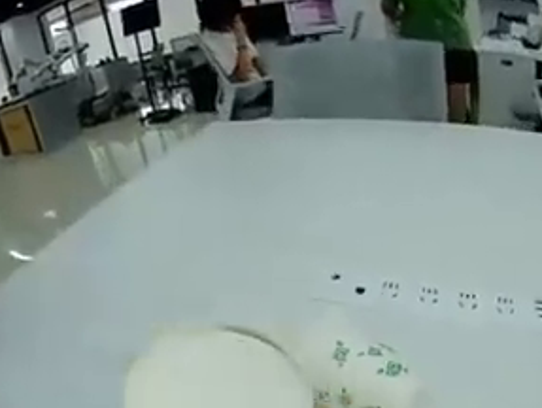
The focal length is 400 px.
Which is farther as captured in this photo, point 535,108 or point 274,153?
point 535,108

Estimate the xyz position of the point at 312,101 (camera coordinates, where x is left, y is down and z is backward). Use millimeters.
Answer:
(-107, -256, -962)

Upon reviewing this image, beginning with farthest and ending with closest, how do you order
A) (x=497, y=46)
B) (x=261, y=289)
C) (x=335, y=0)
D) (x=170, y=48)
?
(x=170, y=48)
(x=335, y=0)
(x=497, y=46)
(x=261, y=289)

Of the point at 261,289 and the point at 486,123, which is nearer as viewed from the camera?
the point at 261,289

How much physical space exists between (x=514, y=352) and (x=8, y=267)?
2.389 metres

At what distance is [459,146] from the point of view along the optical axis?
0.722m

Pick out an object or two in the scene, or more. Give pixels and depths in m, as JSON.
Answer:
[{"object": "grey chair", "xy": [355, 74], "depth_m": 0.912}]

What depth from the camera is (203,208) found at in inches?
24.43

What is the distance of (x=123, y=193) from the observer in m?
0.728

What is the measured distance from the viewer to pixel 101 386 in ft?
1.048

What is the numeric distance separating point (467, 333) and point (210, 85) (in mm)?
3819

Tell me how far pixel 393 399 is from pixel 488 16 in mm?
5029

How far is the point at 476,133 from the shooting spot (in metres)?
0.783

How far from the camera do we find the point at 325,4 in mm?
2568

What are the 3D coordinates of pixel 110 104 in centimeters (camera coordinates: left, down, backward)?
(202.1, -131.0, -468.5)

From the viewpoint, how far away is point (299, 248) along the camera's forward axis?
487 mm

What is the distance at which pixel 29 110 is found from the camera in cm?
372.9

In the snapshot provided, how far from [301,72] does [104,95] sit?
14.619 feet
